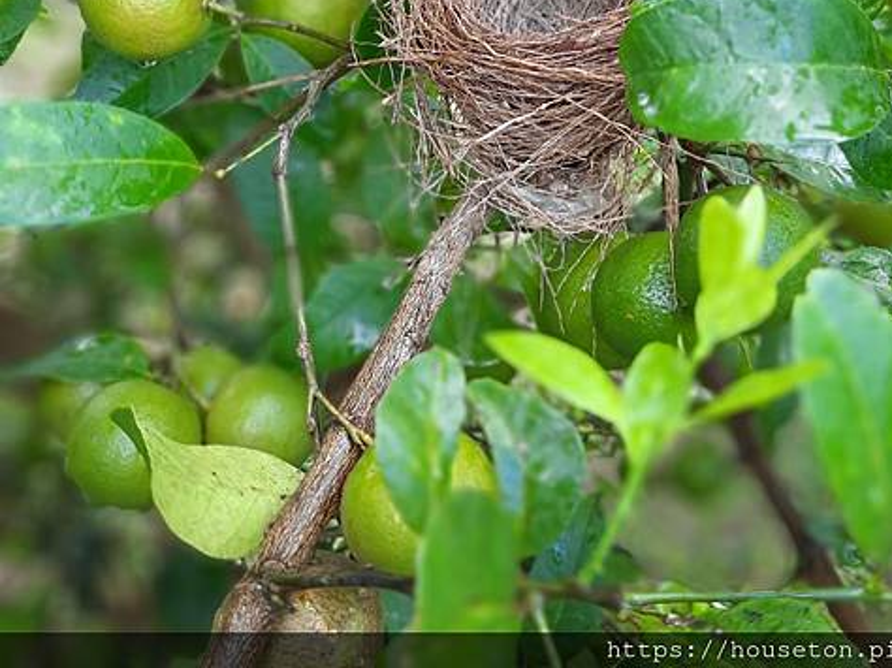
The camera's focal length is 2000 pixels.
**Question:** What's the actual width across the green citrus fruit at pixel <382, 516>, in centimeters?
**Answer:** 4.0 centimeters.

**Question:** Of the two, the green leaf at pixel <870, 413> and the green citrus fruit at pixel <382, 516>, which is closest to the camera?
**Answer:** The green leaf.

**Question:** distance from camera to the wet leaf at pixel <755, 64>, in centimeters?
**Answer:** 47.3 centimeters.

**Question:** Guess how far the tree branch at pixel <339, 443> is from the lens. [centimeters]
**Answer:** 52.3 centimeters.

